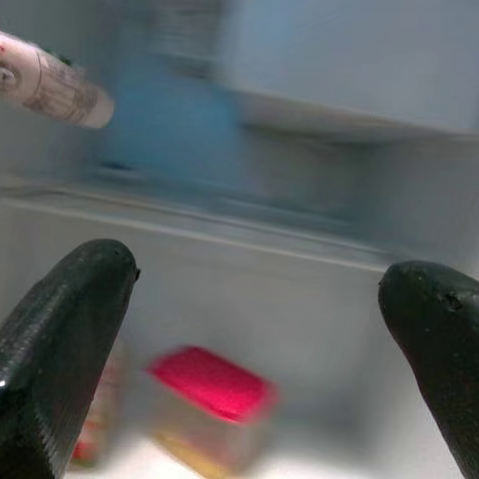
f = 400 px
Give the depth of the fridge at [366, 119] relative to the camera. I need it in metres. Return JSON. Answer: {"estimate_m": 0.287}
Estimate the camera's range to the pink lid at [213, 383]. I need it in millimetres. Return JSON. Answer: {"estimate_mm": 319}
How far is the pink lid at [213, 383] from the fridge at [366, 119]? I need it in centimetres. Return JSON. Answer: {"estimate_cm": 23.1}
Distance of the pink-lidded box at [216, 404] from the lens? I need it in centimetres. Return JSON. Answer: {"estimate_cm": 29.6}
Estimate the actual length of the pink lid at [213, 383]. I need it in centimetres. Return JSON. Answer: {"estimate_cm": 9.6}
